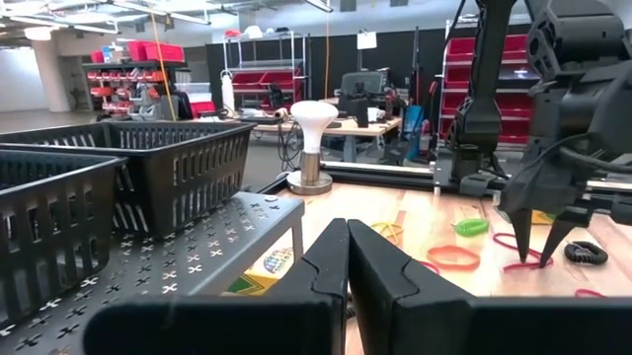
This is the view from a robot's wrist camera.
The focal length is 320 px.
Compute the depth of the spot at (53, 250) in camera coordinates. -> 4.8 inches
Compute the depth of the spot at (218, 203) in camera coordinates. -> 8.9 inches
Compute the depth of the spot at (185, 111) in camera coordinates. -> 96.1 inches
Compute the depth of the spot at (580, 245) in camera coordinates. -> 16.4 inches
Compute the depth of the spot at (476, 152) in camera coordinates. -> 24.0 inches
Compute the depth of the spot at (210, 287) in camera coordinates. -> 5.7 inches
